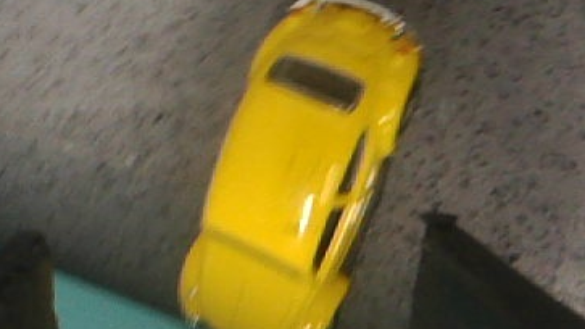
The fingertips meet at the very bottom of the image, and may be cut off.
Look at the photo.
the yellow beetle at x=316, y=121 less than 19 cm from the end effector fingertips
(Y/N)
Y
